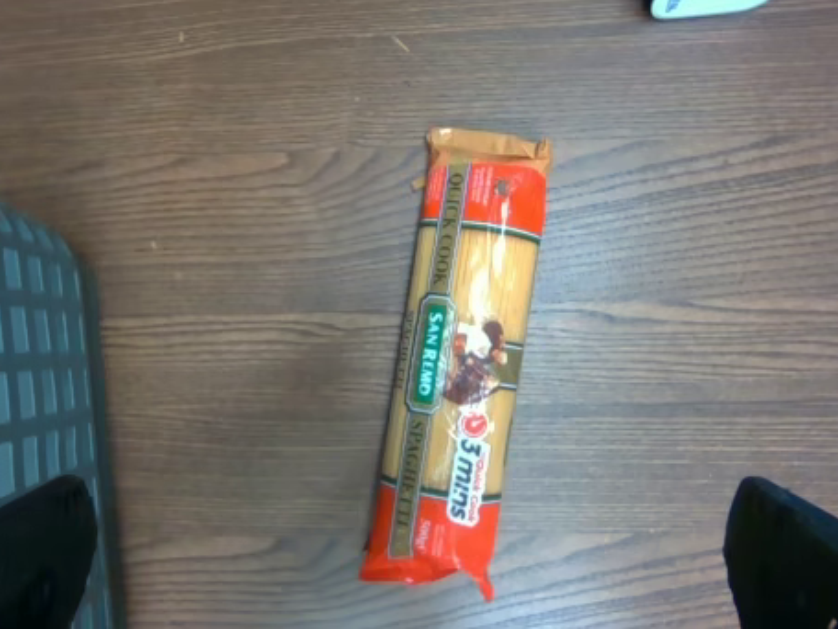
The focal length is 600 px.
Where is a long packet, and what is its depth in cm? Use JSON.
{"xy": [462, 343], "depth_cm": 40.1}
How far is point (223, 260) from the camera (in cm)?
45.2
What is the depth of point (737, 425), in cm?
42.1
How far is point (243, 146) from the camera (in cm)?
45.8
